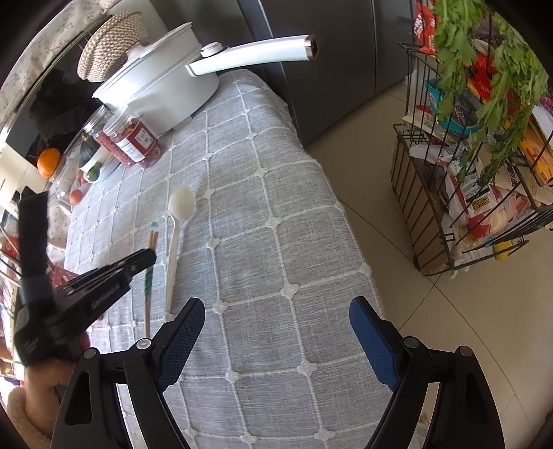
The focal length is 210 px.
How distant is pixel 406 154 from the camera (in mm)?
326

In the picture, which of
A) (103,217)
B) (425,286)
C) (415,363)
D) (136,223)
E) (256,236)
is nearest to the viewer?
(415,363)

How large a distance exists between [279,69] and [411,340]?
0.51 meters

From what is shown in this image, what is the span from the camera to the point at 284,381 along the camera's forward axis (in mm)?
155

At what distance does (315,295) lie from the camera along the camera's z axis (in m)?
0.18

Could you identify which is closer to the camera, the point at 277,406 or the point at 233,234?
the point at 277,406

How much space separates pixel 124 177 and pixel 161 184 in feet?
0.49

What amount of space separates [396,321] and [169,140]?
2.010 ft

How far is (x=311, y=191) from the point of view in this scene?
0.21 metres

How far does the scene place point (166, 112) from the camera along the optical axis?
287mm

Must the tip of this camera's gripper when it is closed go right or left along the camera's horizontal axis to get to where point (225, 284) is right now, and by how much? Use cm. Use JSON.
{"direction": "left", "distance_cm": 5.3}

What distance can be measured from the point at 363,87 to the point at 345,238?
2.176 feet

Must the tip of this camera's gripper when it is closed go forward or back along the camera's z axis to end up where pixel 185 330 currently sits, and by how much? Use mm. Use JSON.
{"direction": "back", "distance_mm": 43}

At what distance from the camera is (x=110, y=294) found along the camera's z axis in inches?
4.39

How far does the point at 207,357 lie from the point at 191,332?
11.7 centimetres

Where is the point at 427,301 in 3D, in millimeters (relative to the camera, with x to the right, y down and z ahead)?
(361, 141, 408)

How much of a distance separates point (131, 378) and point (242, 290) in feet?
0.49

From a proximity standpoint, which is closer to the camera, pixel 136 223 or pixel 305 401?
pixel 305 401

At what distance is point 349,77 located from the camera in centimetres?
46.7

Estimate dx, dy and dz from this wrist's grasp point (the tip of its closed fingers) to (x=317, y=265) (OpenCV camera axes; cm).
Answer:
(3.4, -1.7, 5.7)

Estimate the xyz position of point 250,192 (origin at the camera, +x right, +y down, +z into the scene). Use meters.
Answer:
(-0.031, -0.057, 0.236)

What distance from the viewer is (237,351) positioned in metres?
0.18

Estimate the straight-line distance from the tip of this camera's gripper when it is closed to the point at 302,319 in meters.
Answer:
0.06

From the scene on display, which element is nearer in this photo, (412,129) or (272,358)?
(272,358)

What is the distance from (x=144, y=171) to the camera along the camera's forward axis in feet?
1.05

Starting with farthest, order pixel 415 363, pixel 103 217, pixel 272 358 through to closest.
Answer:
pixel 103 217, pixel 272 358, pixel 415 363

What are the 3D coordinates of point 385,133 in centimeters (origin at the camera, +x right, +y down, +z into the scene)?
(35.7, -36.3, 57.2)
